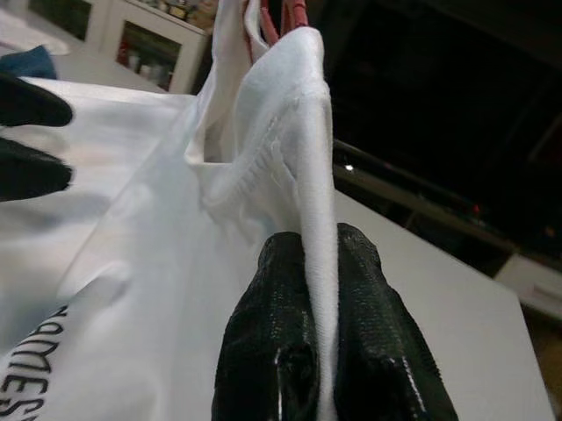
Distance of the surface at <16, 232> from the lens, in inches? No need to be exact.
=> 8in
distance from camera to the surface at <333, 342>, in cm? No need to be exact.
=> 6cm
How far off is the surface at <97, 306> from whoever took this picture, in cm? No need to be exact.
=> 19cm
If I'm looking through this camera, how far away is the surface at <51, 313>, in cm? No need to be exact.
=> 19cm
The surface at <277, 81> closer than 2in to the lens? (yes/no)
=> no
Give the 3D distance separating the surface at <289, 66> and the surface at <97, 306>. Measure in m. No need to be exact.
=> 0.16m
